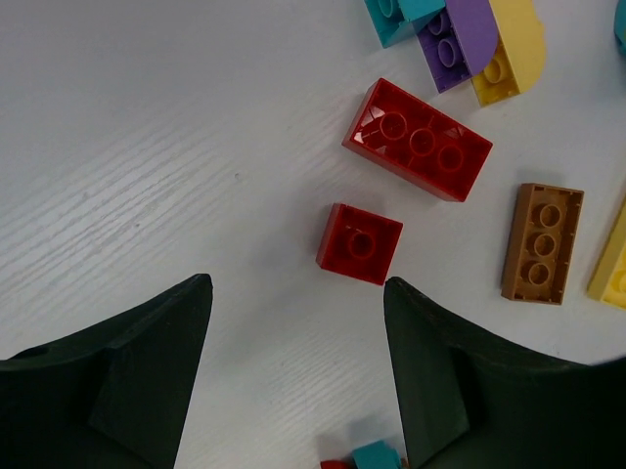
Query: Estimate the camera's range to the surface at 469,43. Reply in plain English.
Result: About 0.161 metres from the camera.
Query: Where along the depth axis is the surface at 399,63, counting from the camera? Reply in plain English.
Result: Roughly 0.188 metres from the viewpoint.
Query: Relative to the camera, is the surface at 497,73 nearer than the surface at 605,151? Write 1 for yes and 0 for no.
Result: 1
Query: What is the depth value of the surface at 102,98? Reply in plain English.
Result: The depth is 0.171 metres.
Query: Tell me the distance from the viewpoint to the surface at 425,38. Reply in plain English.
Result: Roughly 0.184 metres.
